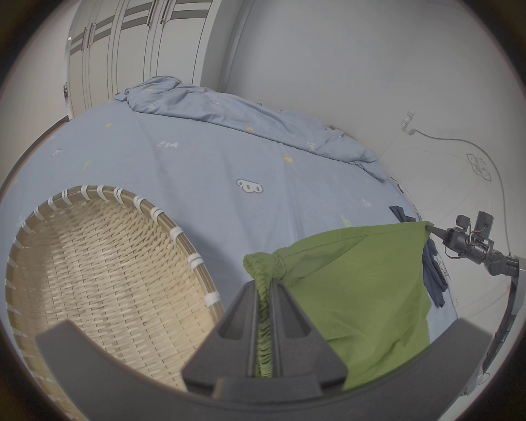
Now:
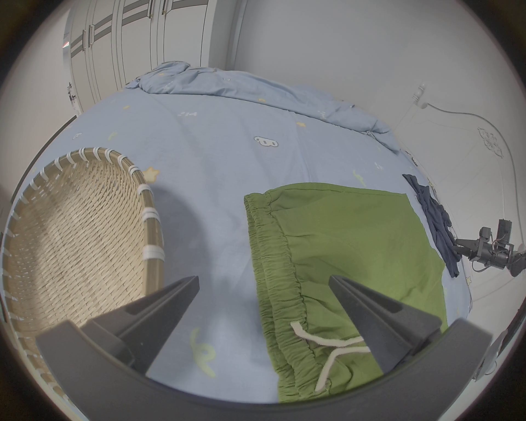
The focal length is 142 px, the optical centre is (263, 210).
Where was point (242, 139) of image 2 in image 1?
[223, 184]
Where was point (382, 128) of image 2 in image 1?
[370, 157]
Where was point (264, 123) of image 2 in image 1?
[249, 159]
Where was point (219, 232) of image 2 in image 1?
hidden
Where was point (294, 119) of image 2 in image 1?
[282, 153]
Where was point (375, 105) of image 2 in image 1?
[362, 130]
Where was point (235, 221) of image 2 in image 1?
hidden
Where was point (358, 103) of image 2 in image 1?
[345, 128]
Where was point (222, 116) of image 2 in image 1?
[204, 150]
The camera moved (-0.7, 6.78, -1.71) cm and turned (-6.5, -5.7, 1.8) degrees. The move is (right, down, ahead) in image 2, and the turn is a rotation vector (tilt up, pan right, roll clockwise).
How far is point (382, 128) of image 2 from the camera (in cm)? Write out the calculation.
Same point in image 1: (370, 157)
Lens distortion: too large to triangulate
Estimated depth ~ 57.5 cm
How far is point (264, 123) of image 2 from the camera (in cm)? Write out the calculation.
Same point in image 1: (249, 159)
Lens distortion: too large to triangulate
Estimated depth ~ 33.3 cm
